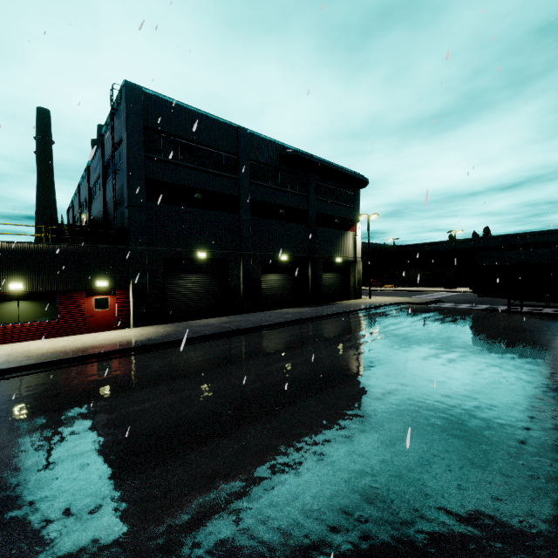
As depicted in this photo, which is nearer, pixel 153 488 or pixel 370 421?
pixel 153 488

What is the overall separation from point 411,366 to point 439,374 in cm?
95

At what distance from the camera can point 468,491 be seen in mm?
4004

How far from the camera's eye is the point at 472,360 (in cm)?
991

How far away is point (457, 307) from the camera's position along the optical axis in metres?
25.1

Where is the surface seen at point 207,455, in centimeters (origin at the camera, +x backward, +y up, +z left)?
(-497, -314, 127)

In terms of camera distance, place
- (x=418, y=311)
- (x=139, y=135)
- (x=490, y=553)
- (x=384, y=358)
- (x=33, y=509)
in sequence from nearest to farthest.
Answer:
(x=490, y=553) → (x=33, y=509) → (x=384, y=358) → (x=139, y=135) → (x=418, y=311)

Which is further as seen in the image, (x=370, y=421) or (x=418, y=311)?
(x=418, y=311)

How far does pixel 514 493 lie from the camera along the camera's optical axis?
12.9 feet

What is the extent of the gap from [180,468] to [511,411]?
700 centimetres

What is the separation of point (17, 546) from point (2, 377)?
8308mm

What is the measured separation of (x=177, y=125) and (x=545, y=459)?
74.7ft

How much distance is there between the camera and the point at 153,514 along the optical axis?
3744 mm

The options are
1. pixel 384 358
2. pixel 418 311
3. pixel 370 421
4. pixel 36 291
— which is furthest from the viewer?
pixel 418 311

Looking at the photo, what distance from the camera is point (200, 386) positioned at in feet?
26.8

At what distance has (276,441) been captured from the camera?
5336 millimetres

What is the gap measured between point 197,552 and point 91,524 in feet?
5.06

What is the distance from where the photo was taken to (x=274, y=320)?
18.5 m

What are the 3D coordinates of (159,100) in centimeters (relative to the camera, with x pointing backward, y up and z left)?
(-1830, 1169, 780)

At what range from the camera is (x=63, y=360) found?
1049 centimetres

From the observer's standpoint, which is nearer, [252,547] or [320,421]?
[252,547]

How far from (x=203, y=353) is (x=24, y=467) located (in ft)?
23.3

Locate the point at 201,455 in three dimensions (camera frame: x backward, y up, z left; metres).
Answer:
(-4.97, -3.15, 1.38)
